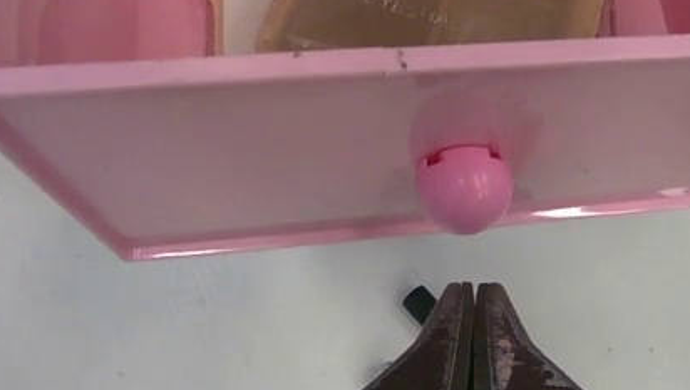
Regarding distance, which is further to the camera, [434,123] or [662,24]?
[662,24]

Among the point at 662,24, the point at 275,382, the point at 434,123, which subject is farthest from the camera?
the point at 275,382

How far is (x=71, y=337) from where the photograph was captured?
33.4cm

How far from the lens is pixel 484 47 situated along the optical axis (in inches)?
4.37

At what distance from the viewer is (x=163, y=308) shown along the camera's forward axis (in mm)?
337

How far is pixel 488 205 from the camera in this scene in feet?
0.439

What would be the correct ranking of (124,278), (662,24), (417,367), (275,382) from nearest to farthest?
(417,367) → (662,24) → (275,382) → (124,278)

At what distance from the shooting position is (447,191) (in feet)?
0.438

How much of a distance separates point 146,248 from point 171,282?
0.168 meters

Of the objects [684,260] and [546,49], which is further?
[684,260]

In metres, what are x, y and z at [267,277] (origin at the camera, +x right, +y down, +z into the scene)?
(-0.034, 0.037, 0.340)

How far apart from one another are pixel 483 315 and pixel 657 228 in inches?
10.32

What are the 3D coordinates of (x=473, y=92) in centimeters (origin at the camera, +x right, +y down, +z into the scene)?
(2.1, -1.7, 11.7)

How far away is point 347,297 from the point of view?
335mm

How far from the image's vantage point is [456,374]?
0.309 ft

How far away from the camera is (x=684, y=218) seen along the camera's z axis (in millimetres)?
344

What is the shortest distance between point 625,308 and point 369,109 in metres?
0.253

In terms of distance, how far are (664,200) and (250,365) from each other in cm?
20.7

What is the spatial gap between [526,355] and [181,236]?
0.322 feet

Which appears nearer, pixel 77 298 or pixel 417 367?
pixel 417 367

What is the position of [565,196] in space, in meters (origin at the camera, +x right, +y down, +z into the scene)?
(0.053, 0.000, 0.168)

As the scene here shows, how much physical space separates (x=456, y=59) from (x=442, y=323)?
4.2 cm

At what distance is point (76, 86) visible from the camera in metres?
0.110
